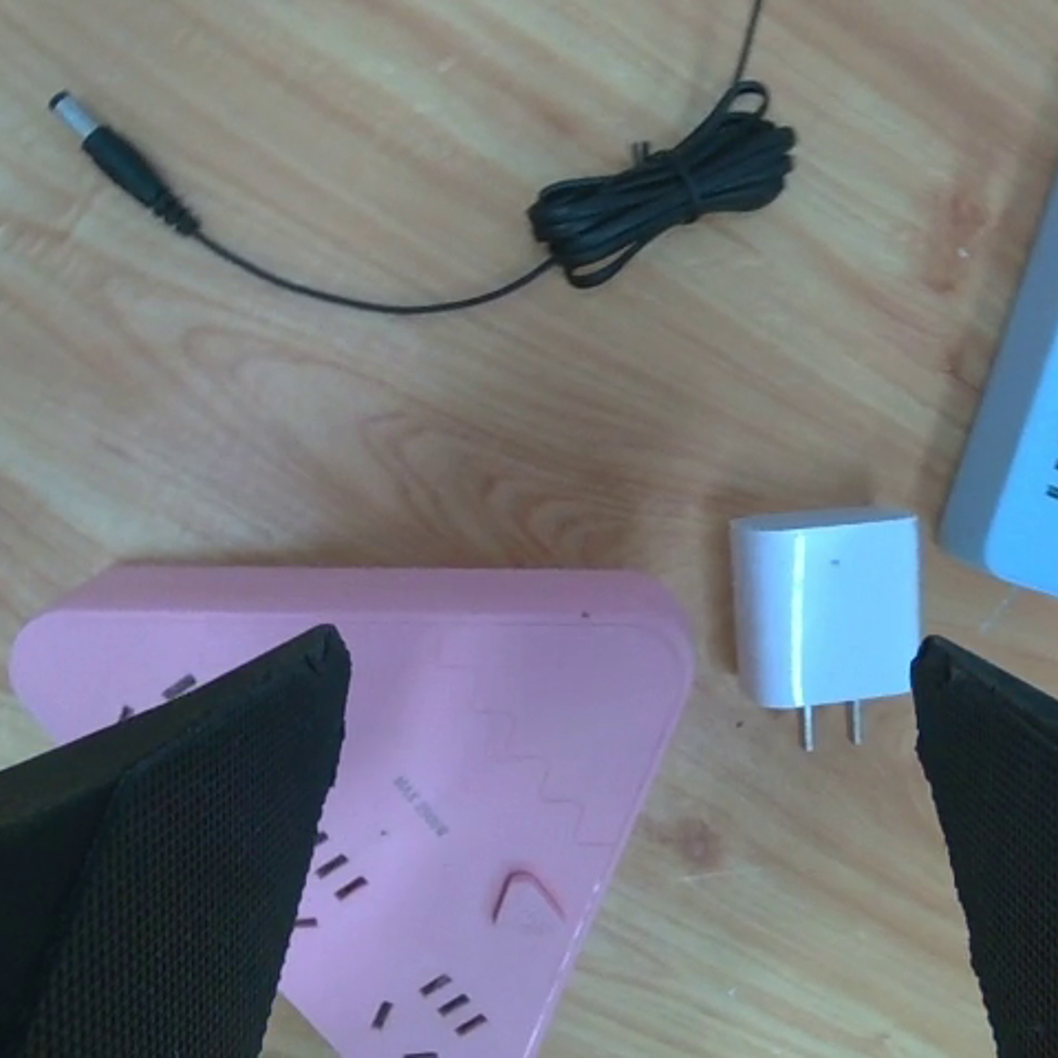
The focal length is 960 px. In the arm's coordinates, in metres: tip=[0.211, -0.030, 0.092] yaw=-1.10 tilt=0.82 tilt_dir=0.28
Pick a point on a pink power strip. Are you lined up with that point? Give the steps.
Pink power strip: at (523, 666)
Going straight down, the gripper lands at: (587, 619)
Error right in the picture ≈ -0.012 m
Error up in the picture ≈ -0.010 m
Picture right, in the arm's axes = (cos(yaw), sin(yaw)) = (cos(-1.10), sin(-1.10)) = (0.454, -0.891)
Picture up, in the arm's axes = (-sin(yaw), cos(yaw)) = (0.891, 0.454)
Move = error right × picture right + error up × picture up = -0.012 × (0.454, -0.891) + (-0.010) × (0.891, 0.454) = (-0.014, 0.006) m
Goal = tip + move = (0.211, -0.030) + (-0.014, 0.006) = (0.197, -0.024) m
Distance to move = √((-0.014)² + 0.006²) = 0.015 m
Lined up (within 0.02 m)? 0.015 < 0.02, so yes
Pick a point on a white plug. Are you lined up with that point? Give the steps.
White plug: at (827, 563)
Going straight down, the gripper lands at: (587, 619)
Error right in the picture ≈ 0.057 m
Error up in the picture ≈ 0.009 m
Picture right, in the arm's axes = (cos(yaw), sin(yaw)) = (cos(-1.10), sin(-1.10)) = (0.454, -0.891)
Picture up, in the arm's axes = (-sin(yaw), cos(yaw)) = (0.891, 0.454)
Move = error right × picture right + error up × picture up = 0.057 × (0.454, -0.891) + 0.009 × (0.891, 0.454) = (0.034, -0.047) m
Goal = tip + move = (0.211, -0.030) + (0.034, -0.047) = (0.245, -0.077) m
Distance to move = √(0.034² + (-0.047)²) = 0.058 m
Lined up (within 0.02 m)? 0.058 ≥ 0.02, so no
